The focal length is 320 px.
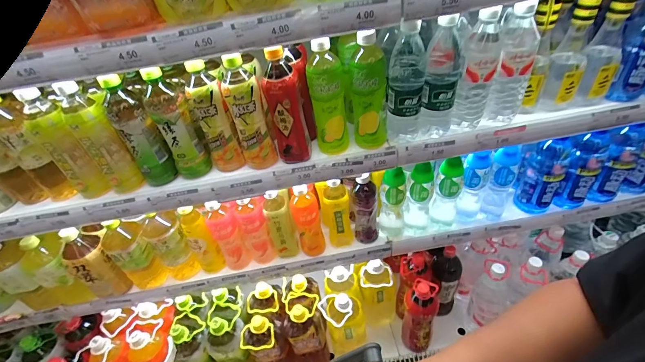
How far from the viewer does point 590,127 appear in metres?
0.66

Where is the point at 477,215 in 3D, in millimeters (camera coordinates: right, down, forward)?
(416, 94, 855)

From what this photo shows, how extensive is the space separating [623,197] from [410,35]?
2.609 ft

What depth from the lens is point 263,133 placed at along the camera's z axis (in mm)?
596

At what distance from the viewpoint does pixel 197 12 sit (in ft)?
1.45

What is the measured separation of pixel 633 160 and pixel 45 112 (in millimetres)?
1252

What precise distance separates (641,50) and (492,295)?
663 mm

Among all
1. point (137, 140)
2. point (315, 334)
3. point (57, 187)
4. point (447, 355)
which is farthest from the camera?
point (315, 334)

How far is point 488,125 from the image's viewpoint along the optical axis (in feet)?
2.13

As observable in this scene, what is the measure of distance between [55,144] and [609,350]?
79.1 cm

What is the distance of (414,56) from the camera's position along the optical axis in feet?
1.82

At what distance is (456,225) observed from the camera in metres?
0.85

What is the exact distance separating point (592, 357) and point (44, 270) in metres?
0.98

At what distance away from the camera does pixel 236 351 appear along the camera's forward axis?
0.85 metres

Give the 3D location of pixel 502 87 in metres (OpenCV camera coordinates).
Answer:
(0.338, -0.175, 0.597)

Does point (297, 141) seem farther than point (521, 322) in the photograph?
Yes

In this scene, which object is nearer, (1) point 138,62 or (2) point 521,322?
(2) point 521,322

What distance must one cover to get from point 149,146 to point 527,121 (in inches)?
28.77

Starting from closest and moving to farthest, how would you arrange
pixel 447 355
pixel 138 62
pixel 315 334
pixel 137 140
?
pixel 447 355 < pixel 138 62 < pixel 137 140 < pixel 315 334

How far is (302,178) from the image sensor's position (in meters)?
0.64

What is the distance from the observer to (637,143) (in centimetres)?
75.7

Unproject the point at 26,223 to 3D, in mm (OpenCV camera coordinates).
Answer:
(-577, 82, 619)

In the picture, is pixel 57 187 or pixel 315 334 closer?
pixel 57 187
